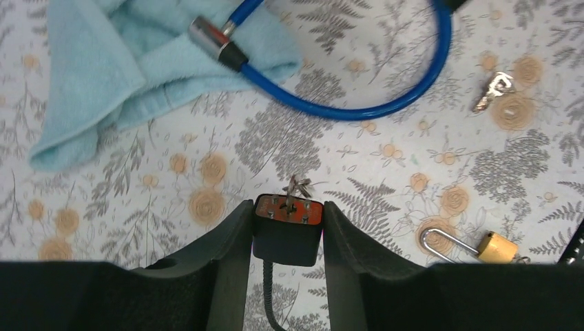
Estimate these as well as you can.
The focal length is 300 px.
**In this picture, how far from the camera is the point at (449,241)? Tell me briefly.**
The camera is 296 millimetres from the point at (449,241).

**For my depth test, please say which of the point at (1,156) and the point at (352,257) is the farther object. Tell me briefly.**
The point at (1,156) is farther.

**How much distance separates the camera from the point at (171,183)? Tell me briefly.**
Estimated at 317 millimetres.

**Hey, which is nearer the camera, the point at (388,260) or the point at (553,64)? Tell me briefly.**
That would be the point at (388,260).

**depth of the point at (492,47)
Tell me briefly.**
The point at (492,47) sits about 295 millimetres away.

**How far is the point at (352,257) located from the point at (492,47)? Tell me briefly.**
They're about 319 millimetres apart.

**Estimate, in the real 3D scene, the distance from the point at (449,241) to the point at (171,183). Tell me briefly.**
The distance is about 294 millimetres.

